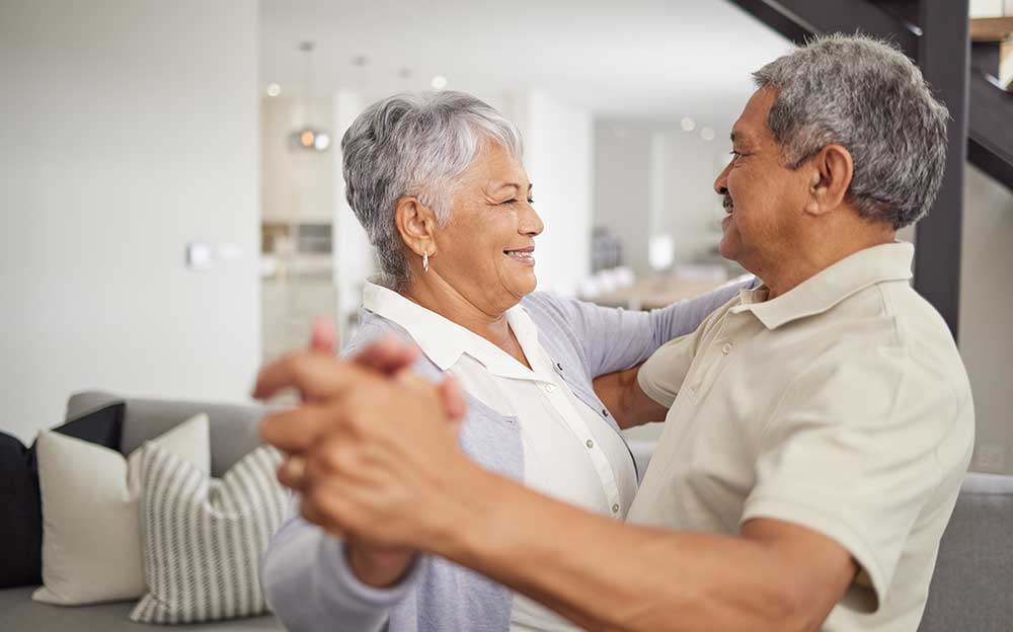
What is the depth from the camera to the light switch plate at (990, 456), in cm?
365.6
